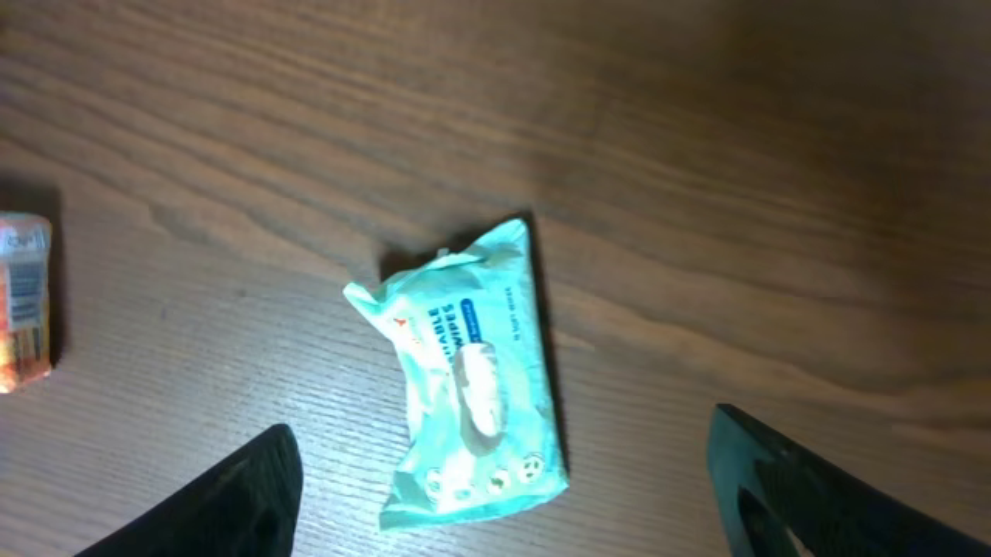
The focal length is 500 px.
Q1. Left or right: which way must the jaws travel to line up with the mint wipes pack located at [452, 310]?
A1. left

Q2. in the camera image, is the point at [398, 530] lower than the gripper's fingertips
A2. yes

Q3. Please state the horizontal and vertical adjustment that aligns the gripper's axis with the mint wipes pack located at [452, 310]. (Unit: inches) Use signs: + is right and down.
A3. [-0.6, 0.8]

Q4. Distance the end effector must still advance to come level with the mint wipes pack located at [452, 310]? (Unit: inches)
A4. 3.8

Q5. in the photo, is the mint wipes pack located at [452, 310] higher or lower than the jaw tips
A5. higher

